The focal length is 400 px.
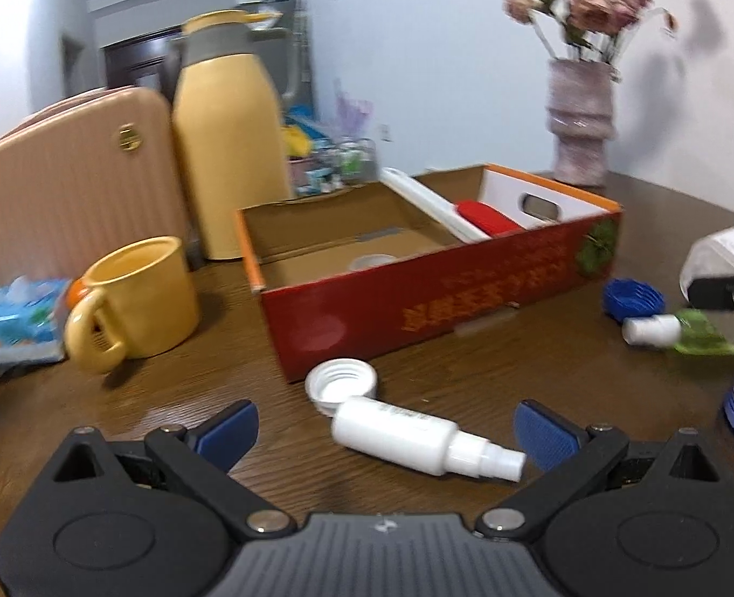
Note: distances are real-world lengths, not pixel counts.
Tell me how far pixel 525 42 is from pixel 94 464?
1.251 metres

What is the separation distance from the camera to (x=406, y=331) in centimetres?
27.9

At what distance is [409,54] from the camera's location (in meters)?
1.480

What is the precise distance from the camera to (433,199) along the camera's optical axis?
1.318 feet

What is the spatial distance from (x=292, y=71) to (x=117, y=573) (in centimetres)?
54.4

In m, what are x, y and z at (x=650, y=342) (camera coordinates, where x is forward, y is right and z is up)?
(0.236, 0.202, -0.031)

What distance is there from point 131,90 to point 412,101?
144.5 cm

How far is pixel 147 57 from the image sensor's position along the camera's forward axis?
3.363 metres

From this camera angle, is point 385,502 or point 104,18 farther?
point 104,18

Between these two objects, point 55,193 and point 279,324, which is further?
point 55,193

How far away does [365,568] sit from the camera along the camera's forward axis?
4.8 cm

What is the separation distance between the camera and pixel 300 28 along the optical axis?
248.5 centimetres

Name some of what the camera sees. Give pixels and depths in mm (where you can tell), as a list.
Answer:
- red cardboard box (442, 301): 278 mm
- white cap (341, 379): 239 mm
- white spray bottle (415, 438): 181 mm
- yellow mug (136, 301): 285 mm
- small white lid (373, 263)

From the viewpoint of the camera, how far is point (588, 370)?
0.781ft

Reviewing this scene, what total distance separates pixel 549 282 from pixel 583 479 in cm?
27.5

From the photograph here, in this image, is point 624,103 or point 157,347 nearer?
point 157,347

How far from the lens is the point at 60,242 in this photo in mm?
368

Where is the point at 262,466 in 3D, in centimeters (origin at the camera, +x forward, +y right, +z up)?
(20.4, -5.9, -9.2)
